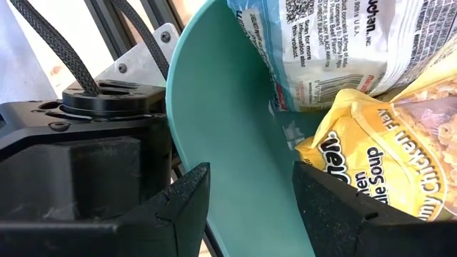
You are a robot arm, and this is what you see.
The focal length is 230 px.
<question>To look directly at the white packet near (335, 43), should a person sharing the camera's viewpoint turn left or right?</question>
<answer>Right</answer>
<question>Which half of the picture (right or left) would you mask so that the white packet near (335, 43) disappears?</question>
<answer>Right</answer>
<question>Should someone behind the camera, looking the same way, grab the yellow chicken noodle packet near (386, 149) with their right or left hand to avoid reaching across their body?</question>
<answer>Right</answer>
